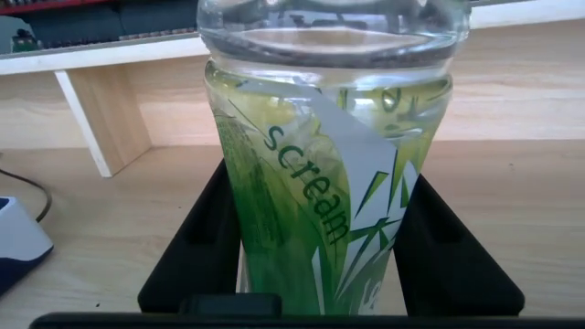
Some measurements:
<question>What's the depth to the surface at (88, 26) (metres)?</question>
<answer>1.949 m from the camera.</answer>
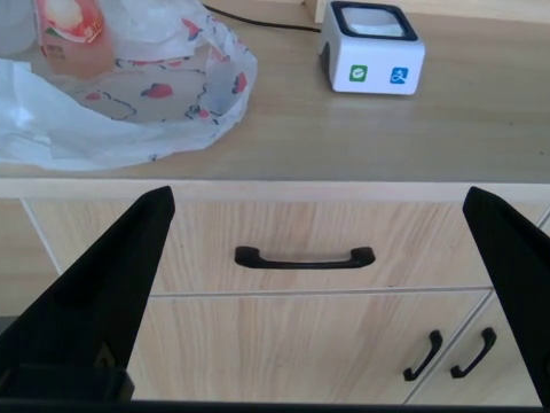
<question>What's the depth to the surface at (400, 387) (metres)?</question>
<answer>0.566 m from the camera.</answer>
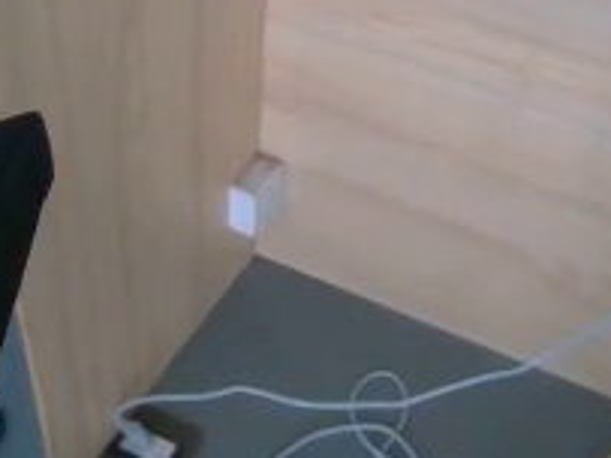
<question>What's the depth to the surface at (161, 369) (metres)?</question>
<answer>1.226 m from the camera.</answer>
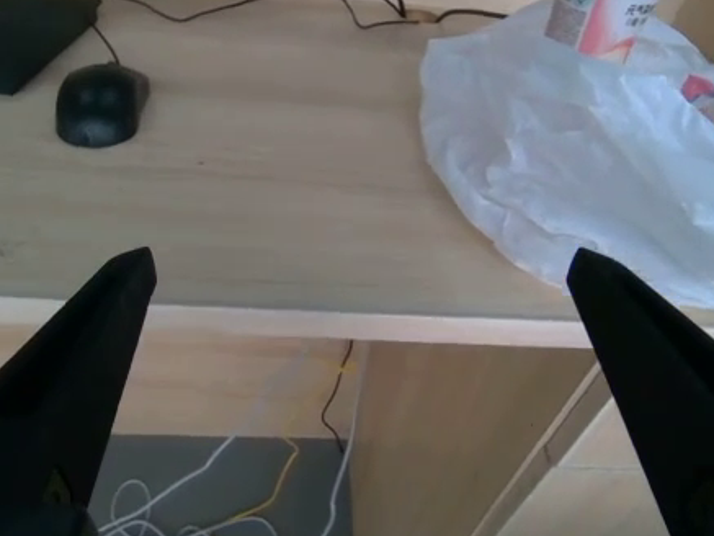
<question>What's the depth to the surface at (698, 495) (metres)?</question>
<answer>0.086 m from the camera.</answer>
